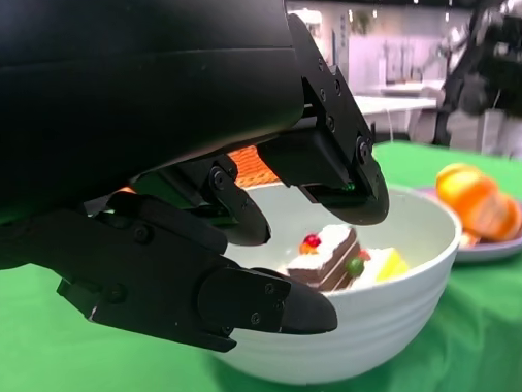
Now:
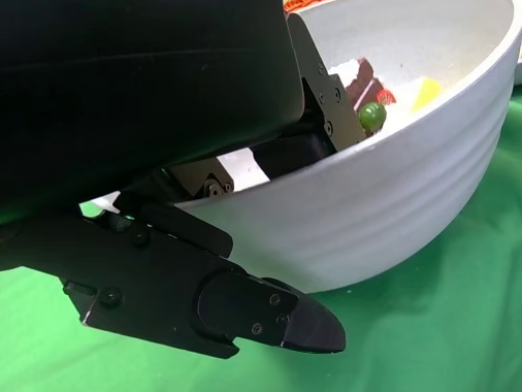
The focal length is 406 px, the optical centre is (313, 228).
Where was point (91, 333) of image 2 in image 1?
out of view
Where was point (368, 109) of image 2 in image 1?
[352, 262]
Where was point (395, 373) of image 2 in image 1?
out of view
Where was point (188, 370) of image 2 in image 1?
out of view
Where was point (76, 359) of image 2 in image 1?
out of view
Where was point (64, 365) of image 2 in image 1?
out of view
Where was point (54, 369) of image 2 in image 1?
out of view
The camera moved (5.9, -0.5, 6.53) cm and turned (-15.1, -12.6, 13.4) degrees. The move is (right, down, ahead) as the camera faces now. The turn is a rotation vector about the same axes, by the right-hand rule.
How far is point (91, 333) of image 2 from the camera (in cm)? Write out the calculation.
Same point in image 1: out of view, so can't triangulate
Depth by eye ≈ 25.3 cm
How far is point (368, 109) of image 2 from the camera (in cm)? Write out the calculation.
Same point in image 1: (352, 262)
Lens distortion: small
Corrected for the turn = (352, 262) rotated by (15.1, 12.6, -13.4) degrees = (441, 132)
Disparity in x = 441 − 368 = 73 px
Pixels from centre = 441 − 313 = 128 px
Depth = (focal length × move right − pixels from centre × move ahead) / disparity = (406 × 5.9 − 128 × 6.53) / 73 = (2395.4 − 835.84) / 73 = 1559.56 / 73 = 21.4 cm
